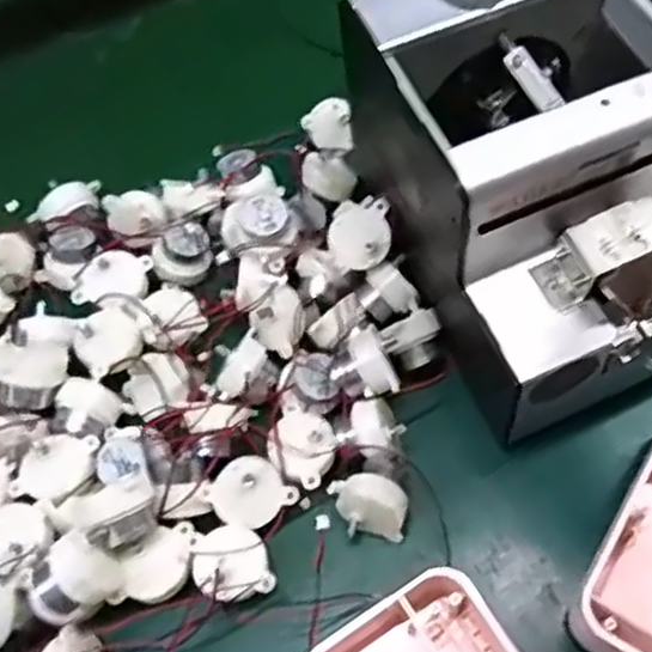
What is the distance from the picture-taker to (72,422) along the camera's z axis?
0.41 metres

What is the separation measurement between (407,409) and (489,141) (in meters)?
0.16

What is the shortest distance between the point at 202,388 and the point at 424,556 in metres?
0.14

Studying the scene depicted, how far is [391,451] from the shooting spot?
38.7cm

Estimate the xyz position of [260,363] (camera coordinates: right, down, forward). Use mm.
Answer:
(-33, 19, 423)

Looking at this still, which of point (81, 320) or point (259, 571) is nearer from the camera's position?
point (259, 571)

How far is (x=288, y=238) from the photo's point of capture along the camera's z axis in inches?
16.73

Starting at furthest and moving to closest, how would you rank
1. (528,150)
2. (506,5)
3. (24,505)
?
(24,505) → (506,5) → (528,150)

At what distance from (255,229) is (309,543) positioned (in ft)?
0.52

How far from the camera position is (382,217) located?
1.373 ft

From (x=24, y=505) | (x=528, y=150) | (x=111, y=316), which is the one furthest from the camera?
(x=111, y=316)

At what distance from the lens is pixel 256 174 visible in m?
0.47

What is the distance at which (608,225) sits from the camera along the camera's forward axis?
34.2 centimetres

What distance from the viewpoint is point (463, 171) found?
1.022 ft

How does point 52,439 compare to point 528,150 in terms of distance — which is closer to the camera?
point 528,150

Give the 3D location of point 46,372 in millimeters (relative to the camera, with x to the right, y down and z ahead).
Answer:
(-134, 22, 409)

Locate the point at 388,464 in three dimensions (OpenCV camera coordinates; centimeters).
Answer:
(3.0, 6.6, 38.7)

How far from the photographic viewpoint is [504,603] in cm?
37.4

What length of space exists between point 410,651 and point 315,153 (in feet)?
0.88

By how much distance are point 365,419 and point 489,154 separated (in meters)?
0.14

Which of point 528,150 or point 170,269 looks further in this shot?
point 170,269

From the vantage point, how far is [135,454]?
0.40 metres

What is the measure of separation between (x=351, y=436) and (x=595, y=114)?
0.18m
